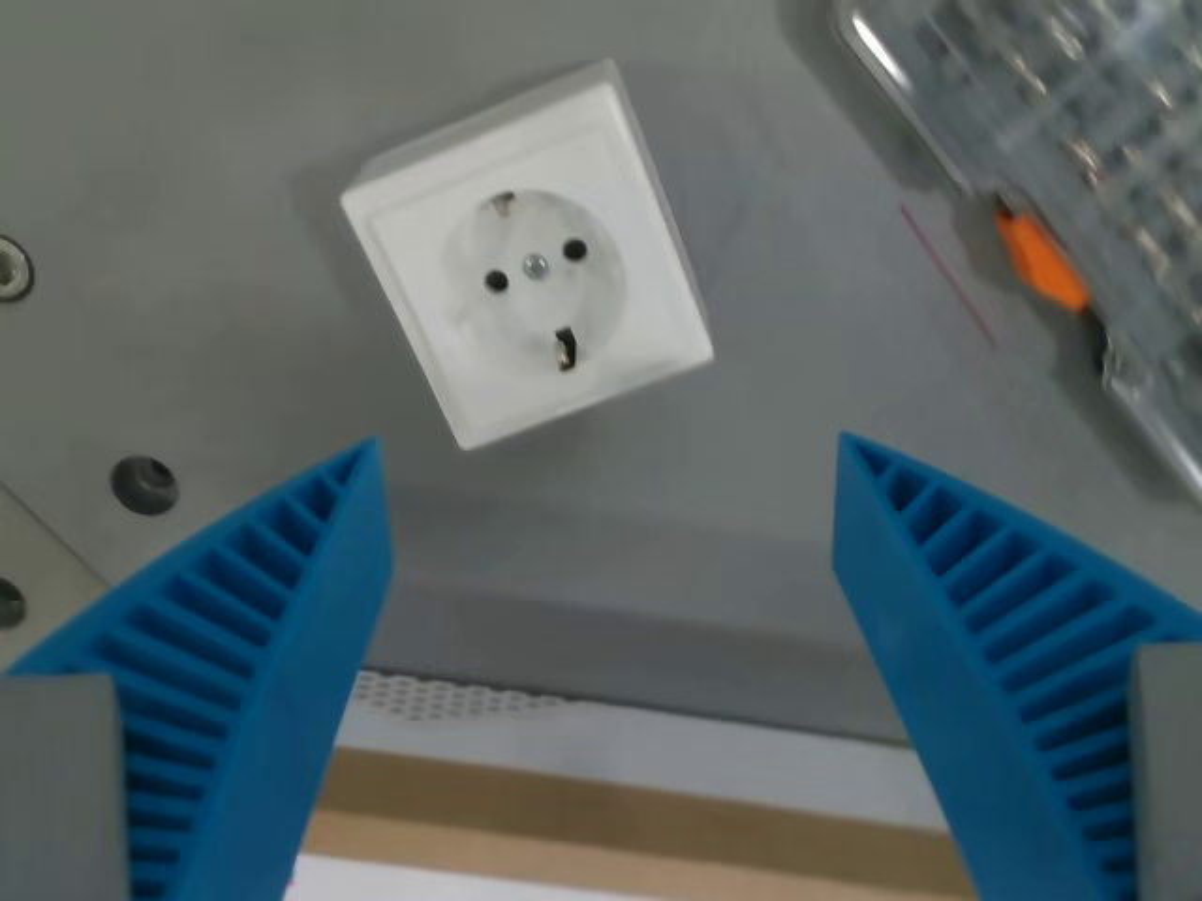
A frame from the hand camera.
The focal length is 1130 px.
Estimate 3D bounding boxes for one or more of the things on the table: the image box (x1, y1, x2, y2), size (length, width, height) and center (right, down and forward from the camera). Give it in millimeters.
white power socket: [342, 60, 714, 449]; [64, 62, 49]; [-14, -46, 260] mm

